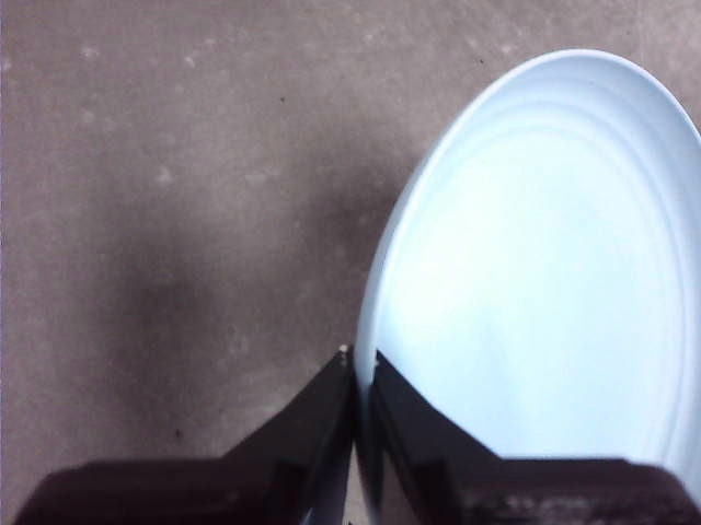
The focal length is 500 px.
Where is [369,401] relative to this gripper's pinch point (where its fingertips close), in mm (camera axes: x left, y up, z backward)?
(-2, -3, 24)

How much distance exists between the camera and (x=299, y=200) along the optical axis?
0.415 meters

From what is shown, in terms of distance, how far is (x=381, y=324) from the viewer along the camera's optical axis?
14.6 centimetres

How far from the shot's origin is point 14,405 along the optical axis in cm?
30.8

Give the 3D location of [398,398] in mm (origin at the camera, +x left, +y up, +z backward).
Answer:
(-8, -27, -99)

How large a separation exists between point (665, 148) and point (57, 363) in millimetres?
362

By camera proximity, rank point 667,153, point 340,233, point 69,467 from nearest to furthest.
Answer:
point 667,153, point 69,467, point 340,233

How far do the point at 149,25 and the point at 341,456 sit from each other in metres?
0.483

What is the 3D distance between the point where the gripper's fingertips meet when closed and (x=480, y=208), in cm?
7.5

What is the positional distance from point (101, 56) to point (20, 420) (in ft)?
1.012

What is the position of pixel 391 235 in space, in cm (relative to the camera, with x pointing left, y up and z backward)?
(-0.8, 0.7, -12.1)

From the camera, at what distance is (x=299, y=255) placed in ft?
1.284

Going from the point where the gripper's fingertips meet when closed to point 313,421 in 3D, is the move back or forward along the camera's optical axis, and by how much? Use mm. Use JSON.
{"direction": "back", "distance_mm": 42}

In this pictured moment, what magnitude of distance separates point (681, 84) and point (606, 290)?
51.9 cm

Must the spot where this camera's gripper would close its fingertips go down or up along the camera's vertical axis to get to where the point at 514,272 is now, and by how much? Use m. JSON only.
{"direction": "up", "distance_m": 0.023}

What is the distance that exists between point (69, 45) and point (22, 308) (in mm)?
245

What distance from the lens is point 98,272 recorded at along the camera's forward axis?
0.355m

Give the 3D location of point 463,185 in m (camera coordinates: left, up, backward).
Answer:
(-0.036, 0.026, -0.168)

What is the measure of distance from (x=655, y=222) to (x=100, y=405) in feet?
1.085

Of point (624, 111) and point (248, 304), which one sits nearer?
point (624, 111)

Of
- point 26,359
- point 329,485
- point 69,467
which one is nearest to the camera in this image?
point 329,485

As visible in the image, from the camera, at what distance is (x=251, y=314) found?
1.190 feet

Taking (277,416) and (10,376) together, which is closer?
(277,416)

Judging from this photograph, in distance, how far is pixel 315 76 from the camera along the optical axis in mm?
479

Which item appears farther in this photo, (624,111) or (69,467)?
(69,467)

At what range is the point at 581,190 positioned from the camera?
0.664 feet

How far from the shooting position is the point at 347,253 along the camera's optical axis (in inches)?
15.75
